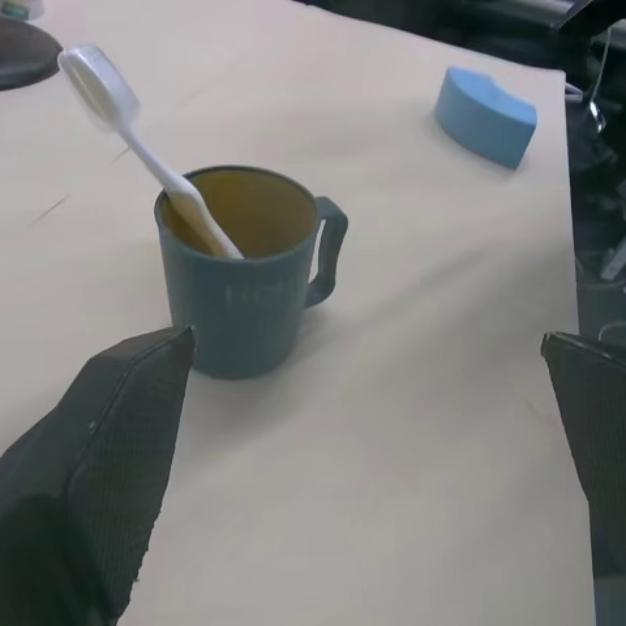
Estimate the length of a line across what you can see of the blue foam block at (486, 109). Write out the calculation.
True size ~ 6.9 cm
Edge pixels: (468, 147), (498, 86)
Size in pixels = sqrt((498 - 468)**2 + (147 - 86)**2) = 68 px
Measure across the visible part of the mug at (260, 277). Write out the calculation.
True size ~ 10.7 cm
Edge pixels: (243, 167), (275, 366)
Size in pixels = sqrt((275 - 243)**2 + (366 - 167)**2) = 202 px
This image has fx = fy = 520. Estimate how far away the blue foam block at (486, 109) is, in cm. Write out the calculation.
Depth = focal length * true size / size in pixels = 520 * 6.9 / 68 = 52.8 cm
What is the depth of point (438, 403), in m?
0.291
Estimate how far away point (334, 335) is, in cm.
31.3
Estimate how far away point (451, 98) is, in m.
0.515
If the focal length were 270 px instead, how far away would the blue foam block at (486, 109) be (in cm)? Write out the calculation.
Depth = focal length * true size / size in pixels = 270 * 6.9 / 68 = 27.4 cm
